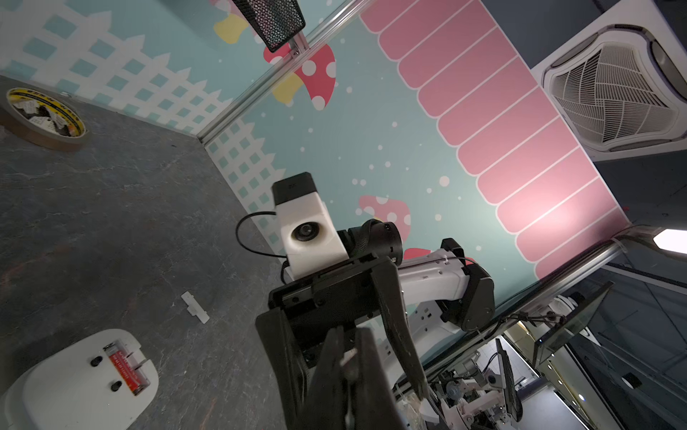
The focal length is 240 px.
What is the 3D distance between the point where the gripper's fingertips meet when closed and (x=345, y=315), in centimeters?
11.9

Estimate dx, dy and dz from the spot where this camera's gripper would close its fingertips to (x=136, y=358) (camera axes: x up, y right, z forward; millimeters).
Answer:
(-103, -230, 167)

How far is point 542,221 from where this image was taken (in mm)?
720

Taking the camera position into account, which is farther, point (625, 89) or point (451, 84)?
point (625, 89)

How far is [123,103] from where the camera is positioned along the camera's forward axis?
1.818ft

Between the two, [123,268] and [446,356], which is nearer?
[123,268]

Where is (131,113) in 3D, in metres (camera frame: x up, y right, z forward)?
(0.218, -0.526, 0.587)

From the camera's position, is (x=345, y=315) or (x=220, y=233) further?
(x=220, y=233)

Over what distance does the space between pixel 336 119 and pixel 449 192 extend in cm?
42.2

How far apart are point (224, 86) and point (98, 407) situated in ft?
2.369

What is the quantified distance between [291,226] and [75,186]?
15.94 inches

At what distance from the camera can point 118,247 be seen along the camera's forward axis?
1.147ft

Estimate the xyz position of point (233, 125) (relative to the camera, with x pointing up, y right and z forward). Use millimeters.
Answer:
(268, -390, 826)

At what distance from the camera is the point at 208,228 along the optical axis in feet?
1.783

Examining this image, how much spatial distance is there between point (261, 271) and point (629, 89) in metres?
2.209

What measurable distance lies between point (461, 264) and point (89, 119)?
0.694m

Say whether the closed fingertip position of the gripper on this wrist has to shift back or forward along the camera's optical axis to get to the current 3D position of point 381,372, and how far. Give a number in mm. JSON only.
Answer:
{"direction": "back", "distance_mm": 25}

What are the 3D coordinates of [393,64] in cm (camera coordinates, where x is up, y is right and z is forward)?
(42.6, 14.8, 75.7)

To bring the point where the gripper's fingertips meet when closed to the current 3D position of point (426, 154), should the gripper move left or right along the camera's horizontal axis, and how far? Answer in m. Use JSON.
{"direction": "right", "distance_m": 0.252}

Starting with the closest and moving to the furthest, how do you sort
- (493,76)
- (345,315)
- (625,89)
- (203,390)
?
1. (345,315)
2. (203,390)
3. (493,76)
4. (625,89)

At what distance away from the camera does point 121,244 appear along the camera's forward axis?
356mm

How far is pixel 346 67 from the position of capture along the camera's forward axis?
775 mm

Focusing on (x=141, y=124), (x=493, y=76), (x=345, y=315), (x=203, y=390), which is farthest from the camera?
(x=493, y=76)

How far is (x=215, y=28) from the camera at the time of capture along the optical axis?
1.803 ft

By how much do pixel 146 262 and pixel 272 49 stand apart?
414 millimetres

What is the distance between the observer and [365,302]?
0.209 meters

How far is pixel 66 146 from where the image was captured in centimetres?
36.0
